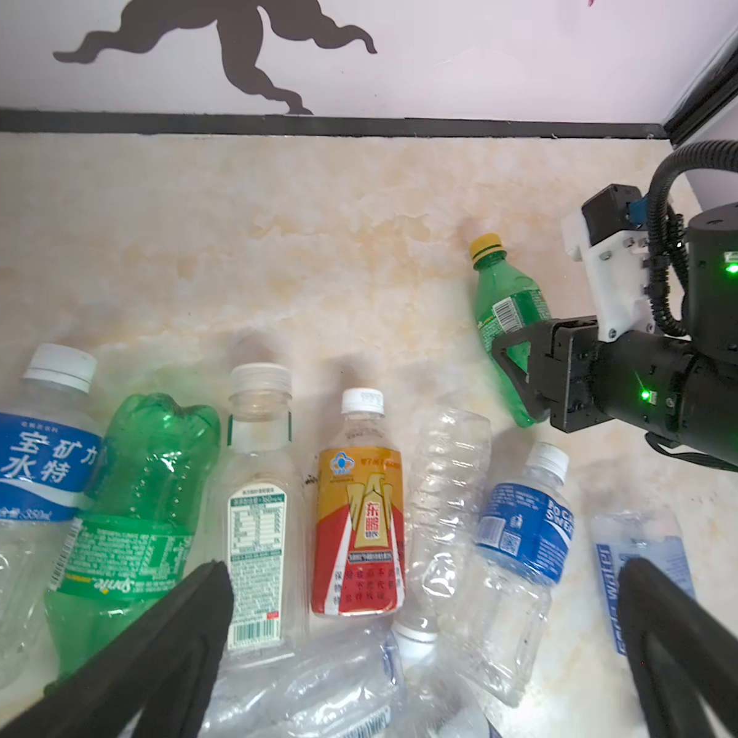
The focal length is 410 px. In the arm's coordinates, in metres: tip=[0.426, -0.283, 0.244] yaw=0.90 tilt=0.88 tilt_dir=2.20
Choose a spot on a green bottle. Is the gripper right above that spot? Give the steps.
Green bottle: at (124, 551)
Spot straight below the gripper: (325, 549)
Offset right in the picture ≈ -0.102 m
Offset up in the picture ≈ 0.000 m
Picture right, in the arm's axes = (cos(yaw), sin(yaw)) = (cos(0.90), sin(0.90)) = (0.622, 0.783)
Picture up, in the arm's axes = (-sin(yaw), cos(yaw)) = (-0.783, 0.622)
Move = offset right × picture right + offset up × picture up = -0.102 × (0.622, 0.783) + 0.000 × (-0.783, 0.622) = (-0.063, -0.080) m
Goal = tip + move = (0.426, -0.283) + (-0.063, -0.080) = (0.363, -0.363) m
Distance to move = √((-0.063)² + (-0.080)²) = 0.102 m
Lined up (within 0.02 m)? 0.102 ≥ 0.02, so no
